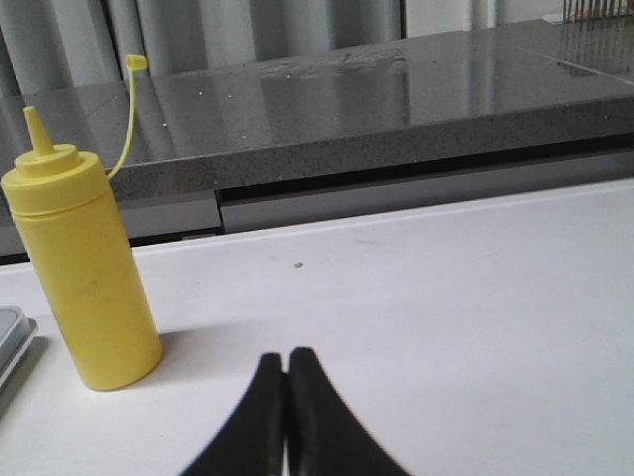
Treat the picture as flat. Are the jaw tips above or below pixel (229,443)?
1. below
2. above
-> 2
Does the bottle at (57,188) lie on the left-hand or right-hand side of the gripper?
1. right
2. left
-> 2
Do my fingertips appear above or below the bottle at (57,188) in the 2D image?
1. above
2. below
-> 2
